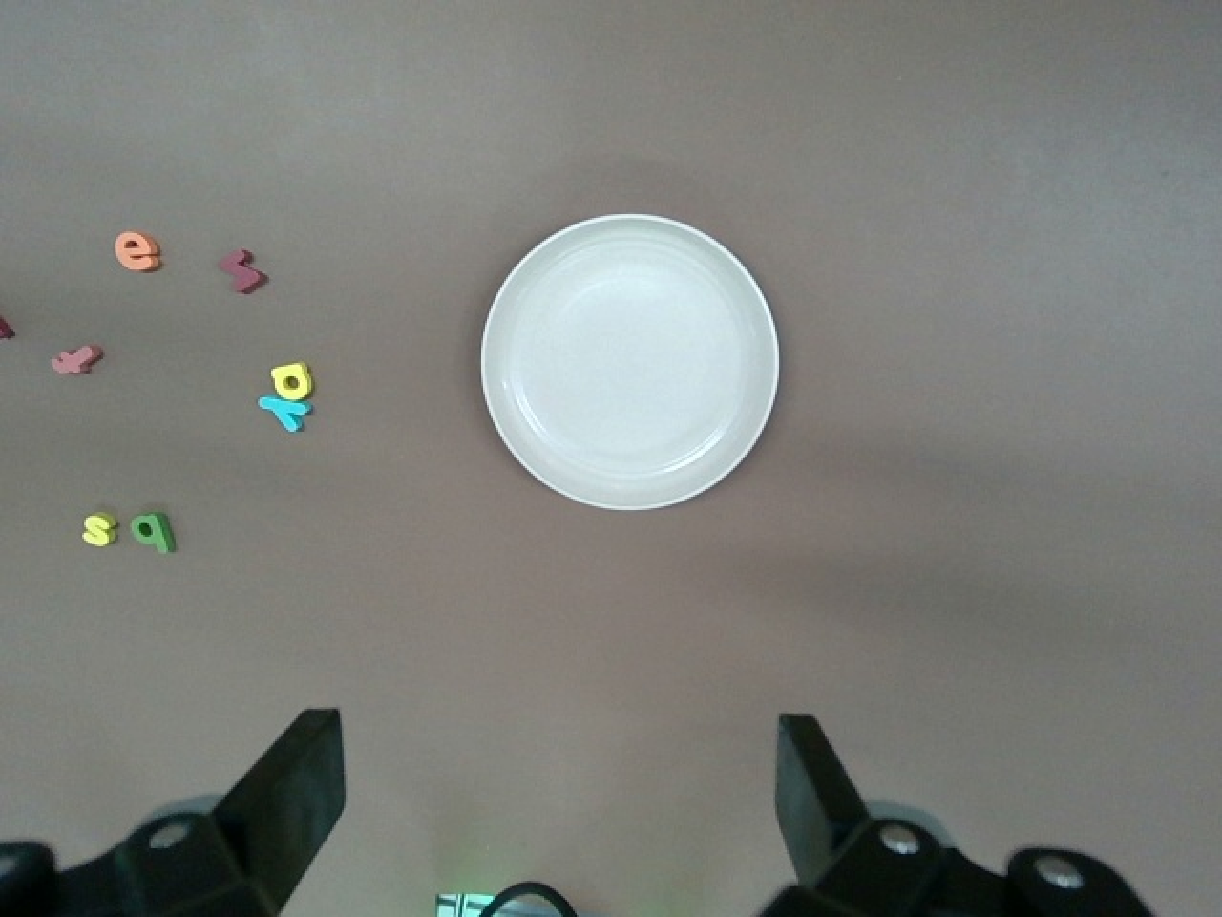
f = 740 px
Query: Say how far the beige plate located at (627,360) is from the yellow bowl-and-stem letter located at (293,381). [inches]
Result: 9.6
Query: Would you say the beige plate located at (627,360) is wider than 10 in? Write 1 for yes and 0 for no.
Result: 0
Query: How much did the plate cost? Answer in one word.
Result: Unknown
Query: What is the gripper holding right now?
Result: The gripper is open and isn't holding anything.
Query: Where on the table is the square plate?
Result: The plate is round, near the middle.
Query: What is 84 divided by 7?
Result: It's 12.
